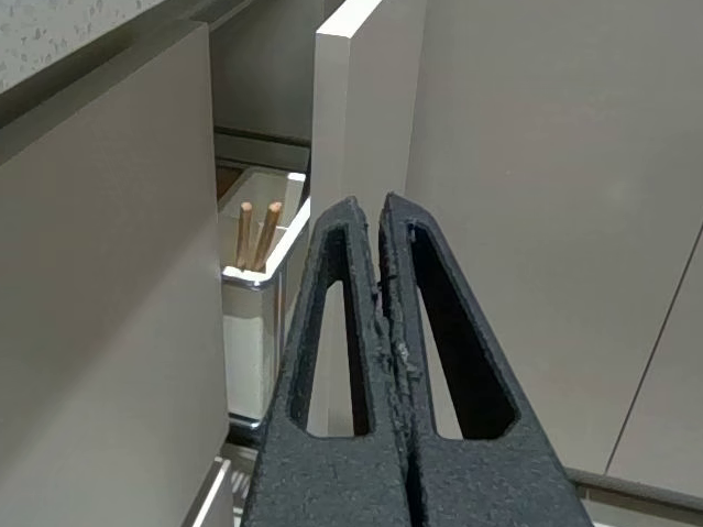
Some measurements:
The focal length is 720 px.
In camera coordinates, the spot at pixel (577, 50) has a depth of 28 inches.
When the spot at pixel (9, 357) and the spot at pixel (135, 166) are compared by camera distance, the farther is the spot at pixel (135, 166).
The distance between the lens and the spot at pixel (131, 44) is 13 inches.
Looking at the spot at pixel (490, 156) and the spot at pixel (592, 479), the camera sits closer to the spot at pixel (490, 156).
The distance between the lens and the spot at pixel (615, 189) is 31 inches.
In the real scene, the spot at pixel (592, 479) and the spot at pixel (577, 50) are separated by 26 inches, point to point.
In the real scene, the spot at pixel (490, 156) and the spot at pixel (135, 166) are separated by 21 inches, point to point.
